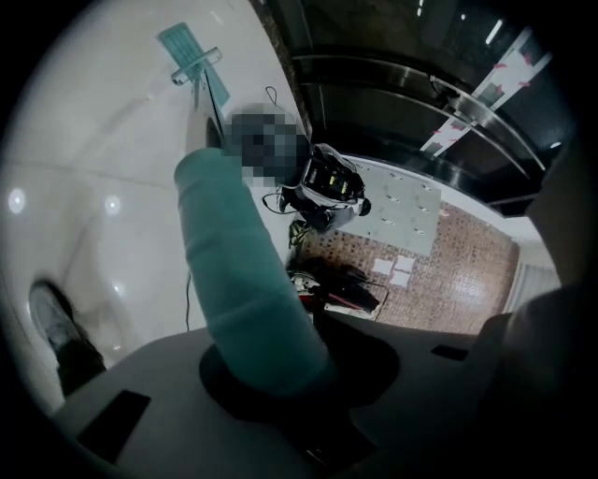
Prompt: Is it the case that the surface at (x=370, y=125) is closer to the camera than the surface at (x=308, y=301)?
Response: yep

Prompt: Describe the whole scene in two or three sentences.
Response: A fisheye view looks past a teal, sleeve-like cylinder toward a glossy pale floor, where a flat teal mop-like head lies at the top left. A person with a blurred-out head and a dark and light pack is near the middle, beside a brown mosaic-patterned area with a pale mat. Dark glass panels with metal rails curve across the upper right, and a shoe shows at the left edge.

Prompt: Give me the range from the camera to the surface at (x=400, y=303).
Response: about 1.85 m

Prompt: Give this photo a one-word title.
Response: Mopping

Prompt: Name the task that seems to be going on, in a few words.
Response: Probably mopping the floor

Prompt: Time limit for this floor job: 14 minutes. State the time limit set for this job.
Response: 14 minutes

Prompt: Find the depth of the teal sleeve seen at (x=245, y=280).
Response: about 0.07 m

